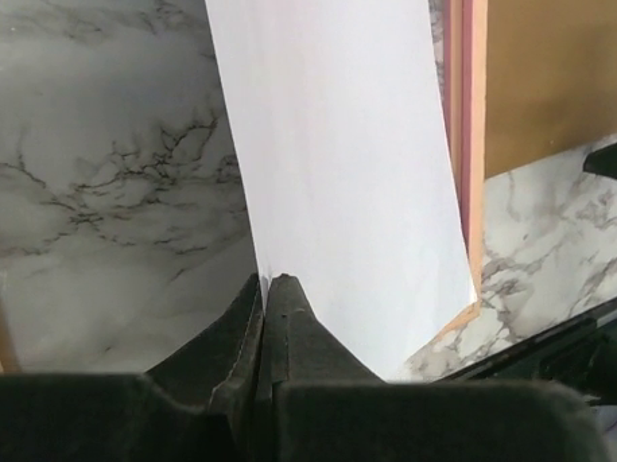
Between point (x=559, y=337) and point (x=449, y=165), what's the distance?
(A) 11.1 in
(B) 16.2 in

(A) 11.1 in

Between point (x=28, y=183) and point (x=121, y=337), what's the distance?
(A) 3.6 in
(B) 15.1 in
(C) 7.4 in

(A) 3.6 in

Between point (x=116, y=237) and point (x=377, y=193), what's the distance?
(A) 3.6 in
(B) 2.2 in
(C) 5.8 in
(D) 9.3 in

(C) 5.8 in

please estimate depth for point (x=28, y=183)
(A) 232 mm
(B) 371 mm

(A) 232 mm

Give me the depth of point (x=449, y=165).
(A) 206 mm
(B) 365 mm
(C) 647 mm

(B) 365 mm

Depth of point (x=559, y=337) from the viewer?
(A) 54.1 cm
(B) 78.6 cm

(A) 54.1 cm

